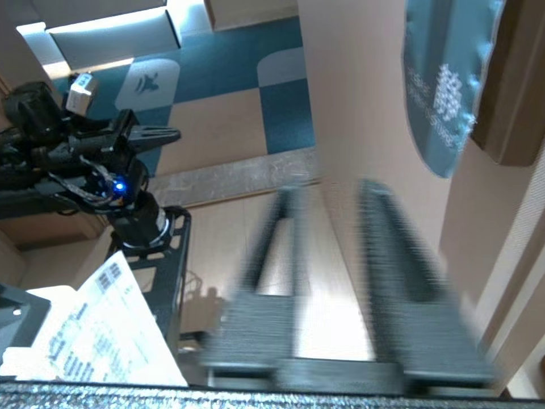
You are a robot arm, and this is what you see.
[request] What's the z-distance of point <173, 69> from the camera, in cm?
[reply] approximately 260.0 cm
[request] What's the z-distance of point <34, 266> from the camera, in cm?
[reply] approximately 145.8 cm
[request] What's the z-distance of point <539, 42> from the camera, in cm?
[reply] approximately 15.8 cm
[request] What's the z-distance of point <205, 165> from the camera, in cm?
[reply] approximately 169.5 cm
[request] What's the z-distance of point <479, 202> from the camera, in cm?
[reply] approximately 27.6 cm
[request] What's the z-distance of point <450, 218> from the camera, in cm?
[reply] approximately 33.7 cm
